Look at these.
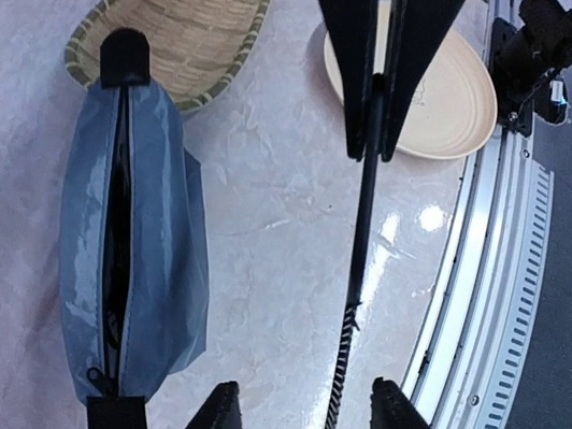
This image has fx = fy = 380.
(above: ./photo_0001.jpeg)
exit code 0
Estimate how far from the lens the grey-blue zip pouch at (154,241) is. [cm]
Roughly 19.8 cm.
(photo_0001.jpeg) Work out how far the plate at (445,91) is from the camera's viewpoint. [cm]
Around 37.6 cm.
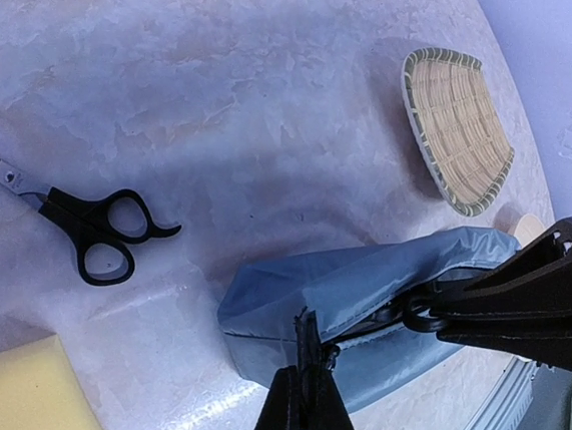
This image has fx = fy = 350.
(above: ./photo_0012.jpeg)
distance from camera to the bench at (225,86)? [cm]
About 22.0 cm from the camera.
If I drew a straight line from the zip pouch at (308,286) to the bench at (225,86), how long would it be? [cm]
15.5 cm
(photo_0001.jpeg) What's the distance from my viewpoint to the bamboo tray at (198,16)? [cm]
Around 34.3 cm.
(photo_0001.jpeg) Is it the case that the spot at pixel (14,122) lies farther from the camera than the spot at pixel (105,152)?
Yes.
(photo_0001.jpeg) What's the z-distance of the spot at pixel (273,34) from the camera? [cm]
Around 36.4 cm.
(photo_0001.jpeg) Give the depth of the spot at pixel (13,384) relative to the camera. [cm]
It's 23.2 cm away.
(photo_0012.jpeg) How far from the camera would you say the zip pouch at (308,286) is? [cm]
About 12.0 cm.
